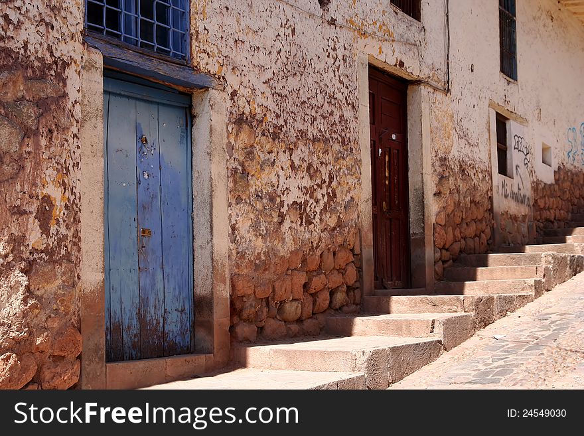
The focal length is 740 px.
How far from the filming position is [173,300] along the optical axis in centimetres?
565

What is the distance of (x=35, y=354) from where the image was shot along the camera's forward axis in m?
4.32

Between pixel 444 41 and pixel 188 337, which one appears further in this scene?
pixel 444 41

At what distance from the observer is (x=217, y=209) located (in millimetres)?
5773

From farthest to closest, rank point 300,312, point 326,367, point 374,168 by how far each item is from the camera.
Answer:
point 374,168, point 300,312, point 326,367

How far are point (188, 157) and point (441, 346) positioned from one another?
2.65 metres

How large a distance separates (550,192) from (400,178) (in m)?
4.97

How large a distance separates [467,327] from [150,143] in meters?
3.25

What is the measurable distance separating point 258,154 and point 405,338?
6.55ft

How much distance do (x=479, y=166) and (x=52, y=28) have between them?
6821 mm

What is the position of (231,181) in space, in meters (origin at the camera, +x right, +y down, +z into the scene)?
(-0.49, -0.29, 5.94)

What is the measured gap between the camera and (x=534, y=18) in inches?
483

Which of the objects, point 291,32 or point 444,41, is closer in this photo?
point 291,32

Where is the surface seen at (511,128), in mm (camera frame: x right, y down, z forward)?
(3328, -1360, 11227)

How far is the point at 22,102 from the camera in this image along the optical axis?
4398 mm

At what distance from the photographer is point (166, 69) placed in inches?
215

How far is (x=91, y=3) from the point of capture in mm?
5266

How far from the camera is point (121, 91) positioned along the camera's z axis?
212 inches

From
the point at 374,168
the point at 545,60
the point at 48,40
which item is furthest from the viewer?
the point at 545,60

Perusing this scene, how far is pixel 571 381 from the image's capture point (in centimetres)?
524

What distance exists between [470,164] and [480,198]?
53 cm

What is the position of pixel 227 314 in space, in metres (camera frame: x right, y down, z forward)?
(-0.51, 0.76, 5.80)

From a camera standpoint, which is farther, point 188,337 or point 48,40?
point 188,337
